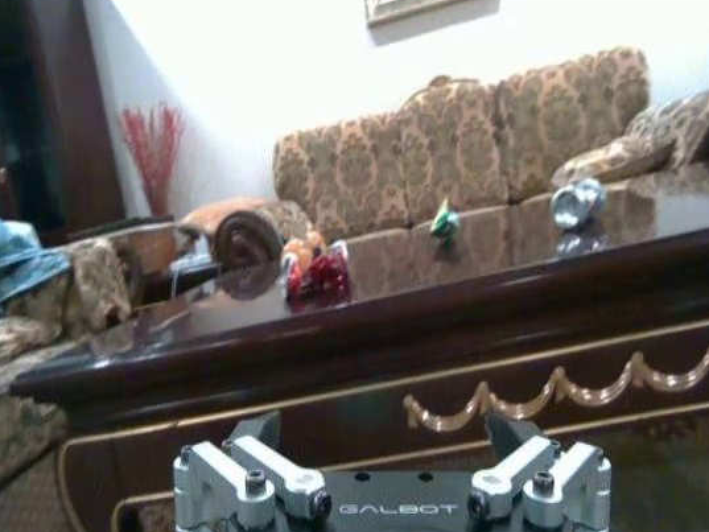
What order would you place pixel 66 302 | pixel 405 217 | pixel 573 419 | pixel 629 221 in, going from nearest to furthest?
pixel 573 419 < pixel 629 221 < pixel 66 302 < pixel 405 217

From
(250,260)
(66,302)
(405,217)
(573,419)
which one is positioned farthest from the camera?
(405,217)

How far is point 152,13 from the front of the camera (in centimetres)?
271.4

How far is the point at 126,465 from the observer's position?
27.45 inches

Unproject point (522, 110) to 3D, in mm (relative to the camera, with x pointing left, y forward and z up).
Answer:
(-858, 2195, 599)

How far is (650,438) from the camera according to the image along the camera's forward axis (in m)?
1.042

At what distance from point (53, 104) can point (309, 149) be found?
4.785 ft

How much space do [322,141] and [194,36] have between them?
104.0 centimetres

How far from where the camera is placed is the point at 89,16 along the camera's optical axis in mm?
2760

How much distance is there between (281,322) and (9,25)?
108.80 inches

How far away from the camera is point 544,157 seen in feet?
7.025

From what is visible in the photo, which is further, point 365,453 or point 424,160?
point 424,160

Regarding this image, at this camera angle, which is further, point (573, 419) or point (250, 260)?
point (250, 260)

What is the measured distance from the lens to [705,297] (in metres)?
0.549

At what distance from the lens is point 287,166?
7.838 ft

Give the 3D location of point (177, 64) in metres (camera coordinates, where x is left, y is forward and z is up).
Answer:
(1.110, 2.723, 0.950)

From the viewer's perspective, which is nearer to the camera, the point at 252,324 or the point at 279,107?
the point at 252,324

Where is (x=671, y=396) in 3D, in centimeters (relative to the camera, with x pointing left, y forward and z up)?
(-43.8, 57.8, -13.6)

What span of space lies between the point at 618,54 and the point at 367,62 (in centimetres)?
132.4

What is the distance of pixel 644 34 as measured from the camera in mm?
2359

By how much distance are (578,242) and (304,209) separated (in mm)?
1849

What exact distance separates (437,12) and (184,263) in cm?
175.4

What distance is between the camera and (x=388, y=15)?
8.302 feet
